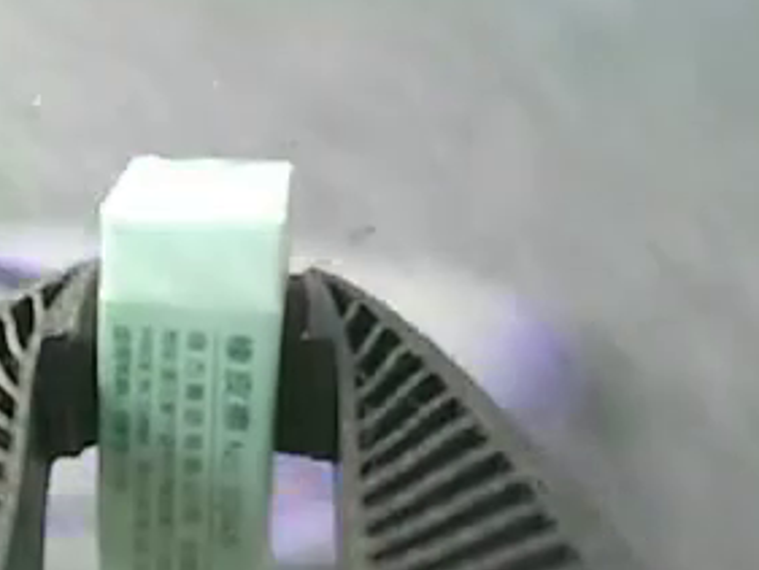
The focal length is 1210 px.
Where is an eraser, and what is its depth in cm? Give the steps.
Location: (195, 222)
Endpoints: (100, 453), (270, 459)
Size in the image = sqrt((270 - 100)**2 + (459 - 453)**2) = 170 px
Physical size ~ 1.7 cm
Distance from the camera = focal length * physical size / size in the image = 1210 * 1.7 / 170 = 12.1 cm
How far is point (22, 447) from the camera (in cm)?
10.3
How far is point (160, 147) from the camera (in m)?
0.455
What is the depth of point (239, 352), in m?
0.119
